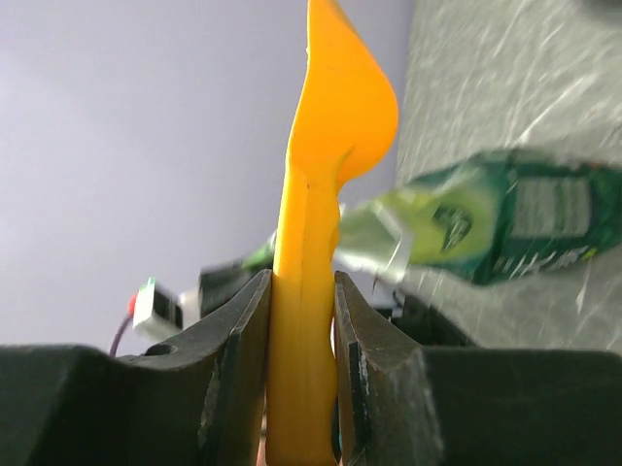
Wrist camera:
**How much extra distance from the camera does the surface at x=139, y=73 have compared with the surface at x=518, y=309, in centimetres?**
Roughly 31.7 centimetres farther from the camera.

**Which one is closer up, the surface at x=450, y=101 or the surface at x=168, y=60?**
Closer: the surface at x=450, y=101

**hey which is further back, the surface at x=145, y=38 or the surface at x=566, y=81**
The surface at x=145, y=38 sits farther back.

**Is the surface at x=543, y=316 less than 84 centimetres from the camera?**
yep

